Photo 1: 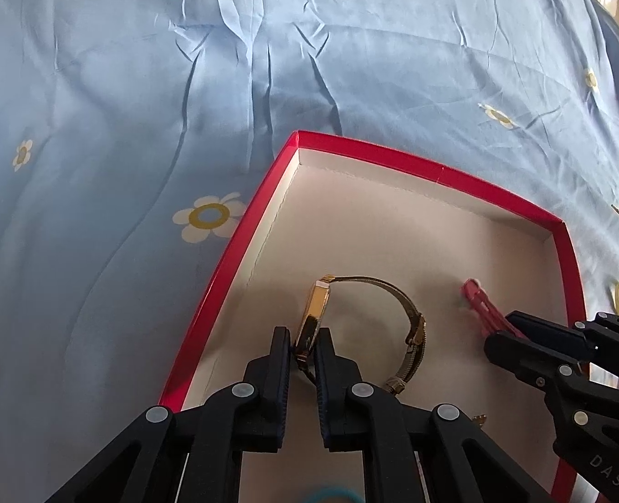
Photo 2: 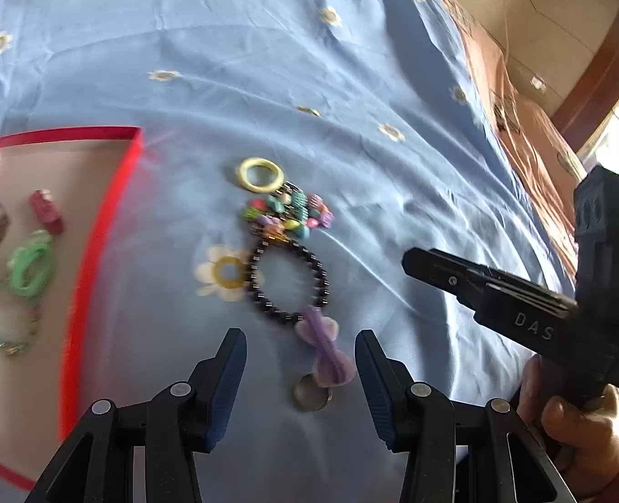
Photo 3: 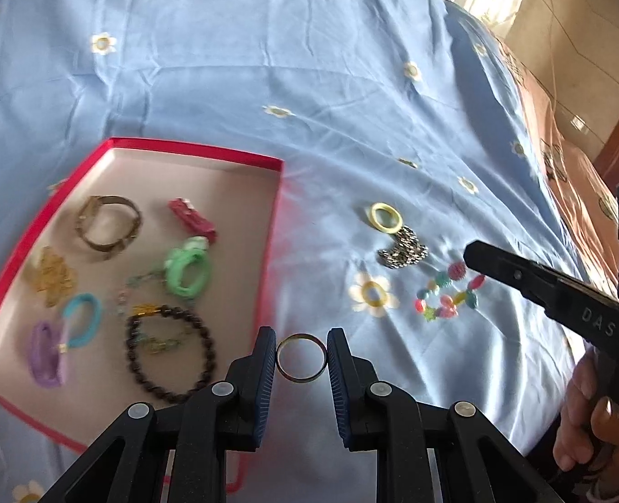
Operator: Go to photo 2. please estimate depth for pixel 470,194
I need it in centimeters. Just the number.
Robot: 34.8
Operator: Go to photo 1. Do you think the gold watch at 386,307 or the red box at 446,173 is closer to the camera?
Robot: gold watch
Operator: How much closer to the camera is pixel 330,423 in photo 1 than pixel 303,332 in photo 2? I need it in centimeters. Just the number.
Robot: 10.2
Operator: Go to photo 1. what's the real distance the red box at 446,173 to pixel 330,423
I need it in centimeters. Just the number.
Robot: 15.8
